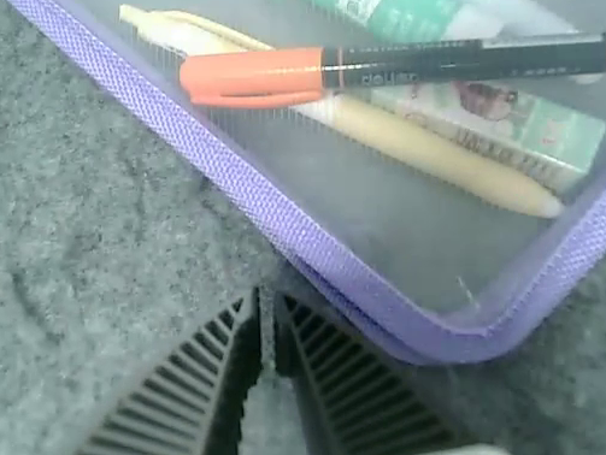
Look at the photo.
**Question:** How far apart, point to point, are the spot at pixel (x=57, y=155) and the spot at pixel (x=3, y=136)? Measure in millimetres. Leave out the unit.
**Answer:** 21

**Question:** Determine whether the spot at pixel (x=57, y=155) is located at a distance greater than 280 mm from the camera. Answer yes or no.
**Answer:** No.

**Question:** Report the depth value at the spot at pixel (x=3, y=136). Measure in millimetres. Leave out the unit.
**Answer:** 179

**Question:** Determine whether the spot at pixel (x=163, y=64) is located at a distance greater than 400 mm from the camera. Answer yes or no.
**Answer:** No.

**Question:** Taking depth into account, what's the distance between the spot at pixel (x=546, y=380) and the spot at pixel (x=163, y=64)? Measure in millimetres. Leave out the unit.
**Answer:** 148

